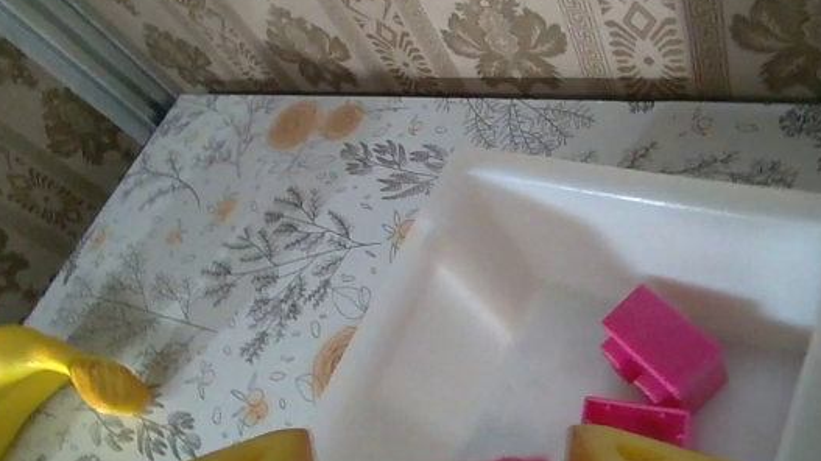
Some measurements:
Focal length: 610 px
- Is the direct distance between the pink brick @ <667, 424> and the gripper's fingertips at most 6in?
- yes
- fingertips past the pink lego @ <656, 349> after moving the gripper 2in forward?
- no
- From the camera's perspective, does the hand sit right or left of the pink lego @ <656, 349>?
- left
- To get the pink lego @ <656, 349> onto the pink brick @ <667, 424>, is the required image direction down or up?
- down
